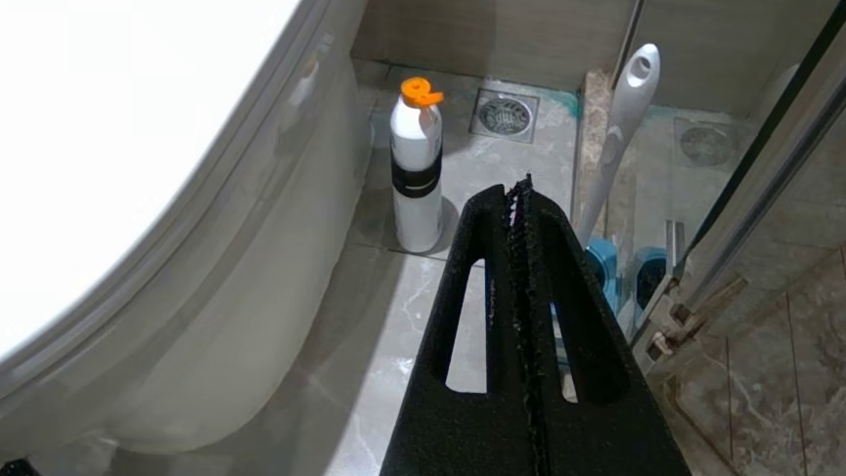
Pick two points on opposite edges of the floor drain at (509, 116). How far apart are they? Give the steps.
Actual size ≈ 7.8 cm
Opposite edges: (478, 116), (530, 116)
Size in pixels = 530 - 478 = 52 px
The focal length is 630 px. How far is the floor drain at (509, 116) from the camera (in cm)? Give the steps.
Distance from the camera = focal length × actual size / size in pixels = 630 × 7.8 / 52 = 94.5 cm
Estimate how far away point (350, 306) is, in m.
0.770
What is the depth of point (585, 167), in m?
0.841
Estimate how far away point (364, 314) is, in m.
0.766
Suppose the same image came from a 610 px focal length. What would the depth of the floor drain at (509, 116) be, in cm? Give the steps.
Distance from the camera = focal length × actual size / size in pixels = 610 × 7.8 / 52 = 91.5 cm
